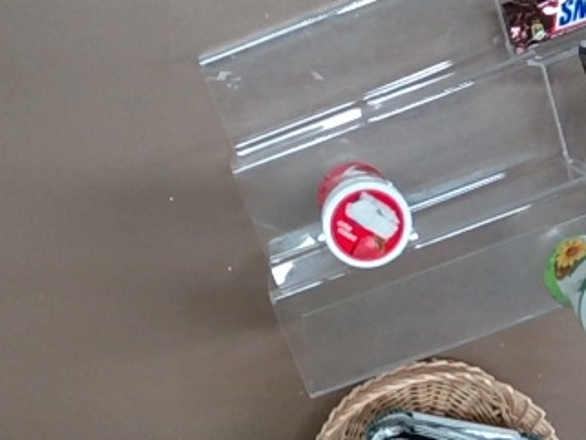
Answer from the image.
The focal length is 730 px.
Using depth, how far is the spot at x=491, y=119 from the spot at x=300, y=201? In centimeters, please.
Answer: 16.7 cm
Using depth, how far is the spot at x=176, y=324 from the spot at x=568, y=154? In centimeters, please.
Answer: 35.5 cm
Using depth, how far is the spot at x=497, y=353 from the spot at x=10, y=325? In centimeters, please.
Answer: 41.9 cm
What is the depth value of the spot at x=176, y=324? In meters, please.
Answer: 0.621 m
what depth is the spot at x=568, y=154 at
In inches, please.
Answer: 22.8 in
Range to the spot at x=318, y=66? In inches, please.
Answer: 22.1 in
